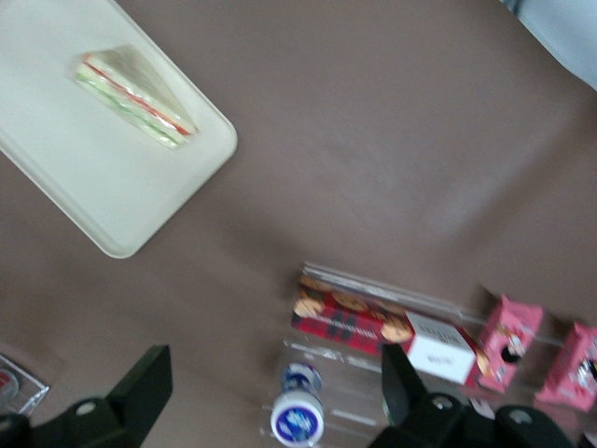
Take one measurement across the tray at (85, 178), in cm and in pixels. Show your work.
Physical span ≈ 27.0 cm
Edges: (22, 171), (152, 41)
Apparent span = √((152 - 22)² + (171 - 41)²) = 184 px
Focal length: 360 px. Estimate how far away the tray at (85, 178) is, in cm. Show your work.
Distance from the camera = focal length × physical span / apparent span = 360 × 27.0 / 184 = 52.8 cm
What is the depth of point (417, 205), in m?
0.510
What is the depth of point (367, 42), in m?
0.487
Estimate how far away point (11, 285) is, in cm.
54.6
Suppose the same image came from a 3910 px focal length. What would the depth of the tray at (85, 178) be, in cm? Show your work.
Distance from the camera = focal length × physical span / apparent span = 3910 × 27.0 / 184 = 573.8 cm
